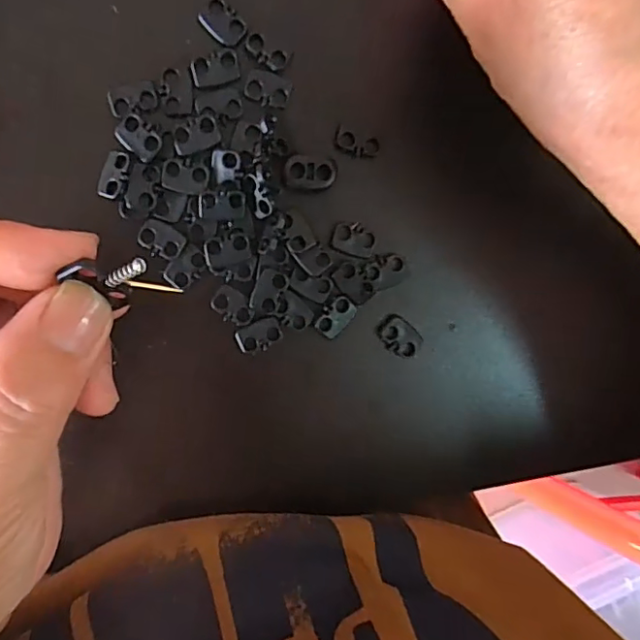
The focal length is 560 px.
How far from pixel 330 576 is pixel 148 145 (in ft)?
0.581

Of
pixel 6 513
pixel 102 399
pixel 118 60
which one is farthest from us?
pixel 118 60

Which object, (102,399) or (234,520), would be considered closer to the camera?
(102,399)

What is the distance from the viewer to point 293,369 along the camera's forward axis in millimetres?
326

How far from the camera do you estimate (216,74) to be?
0.207 metres

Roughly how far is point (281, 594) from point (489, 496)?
1.009m

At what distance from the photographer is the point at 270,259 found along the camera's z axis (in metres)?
0.220

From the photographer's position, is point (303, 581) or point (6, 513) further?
point (303, 581)

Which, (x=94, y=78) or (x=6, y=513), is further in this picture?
(x=94, y=78)

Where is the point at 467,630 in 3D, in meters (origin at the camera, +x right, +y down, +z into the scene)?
(0.048, 0.104, 0.196)

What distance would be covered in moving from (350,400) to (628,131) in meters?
0.193

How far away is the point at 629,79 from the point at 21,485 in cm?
18.2

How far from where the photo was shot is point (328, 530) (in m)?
0.226

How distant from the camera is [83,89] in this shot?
0.217 metres

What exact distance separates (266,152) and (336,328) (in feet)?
0.245

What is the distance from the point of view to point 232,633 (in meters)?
0.204

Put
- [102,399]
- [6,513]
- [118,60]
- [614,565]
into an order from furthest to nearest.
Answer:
[614,565], [118,60], [102,399], [6,513]

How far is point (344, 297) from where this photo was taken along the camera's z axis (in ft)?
0.748

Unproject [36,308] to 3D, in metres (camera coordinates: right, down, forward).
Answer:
(-0.065, -0.003, 0.121)

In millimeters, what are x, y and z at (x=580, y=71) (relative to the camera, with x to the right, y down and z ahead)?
(69, -68, 162)

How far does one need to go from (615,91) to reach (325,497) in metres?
0.232

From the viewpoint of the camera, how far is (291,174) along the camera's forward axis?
0.706 feet

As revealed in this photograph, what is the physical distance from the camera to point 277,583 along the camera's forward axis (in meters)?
0.214
